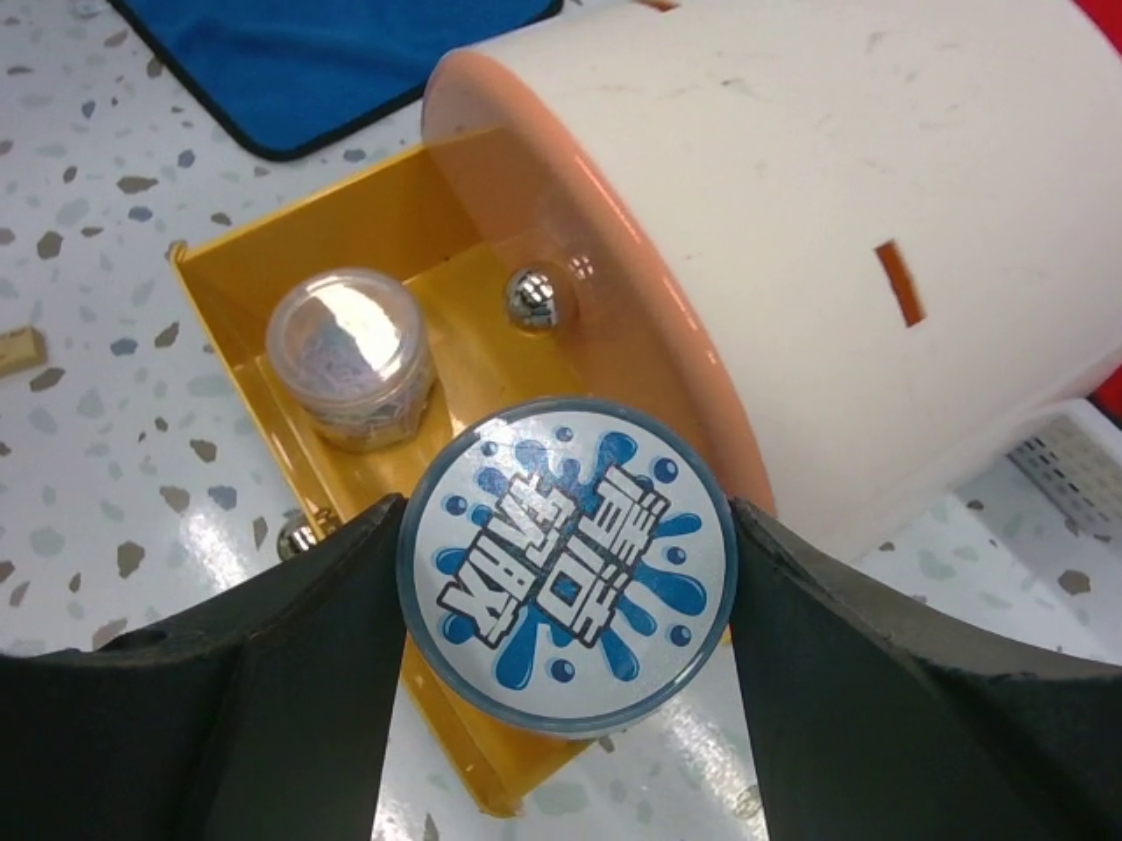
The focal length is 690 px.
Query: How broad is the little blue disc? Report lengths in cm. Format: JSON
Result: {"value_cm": 5.9}
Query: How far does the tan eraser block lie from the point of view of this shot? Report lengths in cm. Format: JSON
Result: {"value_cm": 40.1}
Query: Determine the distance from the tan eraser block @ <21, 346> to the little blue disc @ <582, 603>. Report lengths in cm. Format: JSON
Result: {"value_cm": 43.9}
